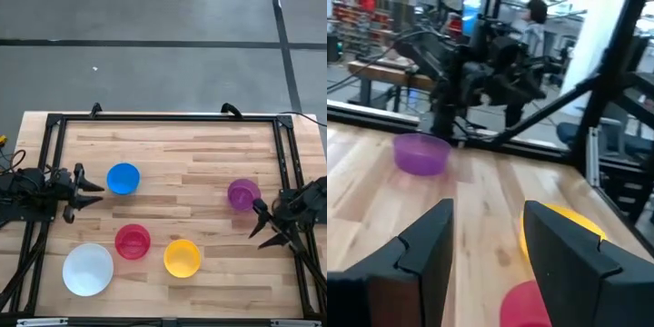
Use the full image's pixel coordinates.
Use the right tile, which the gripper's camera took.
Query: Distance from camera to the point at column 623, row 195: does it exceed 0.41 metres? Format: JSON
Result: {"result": true}
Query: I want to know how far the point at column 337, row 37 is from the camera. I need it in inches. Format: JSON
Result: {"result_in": 168}
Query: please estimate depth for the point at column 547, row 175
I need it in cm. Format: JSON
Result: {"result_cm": 74}
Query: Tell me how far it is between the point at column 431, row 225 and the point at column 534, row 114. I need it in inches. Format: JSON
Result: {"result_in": 29}
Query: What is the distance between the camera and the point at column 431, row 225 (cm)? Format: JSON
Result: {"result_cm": 8}
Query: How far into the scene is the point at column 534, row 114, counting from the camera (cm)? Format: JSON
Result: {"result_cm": 79}
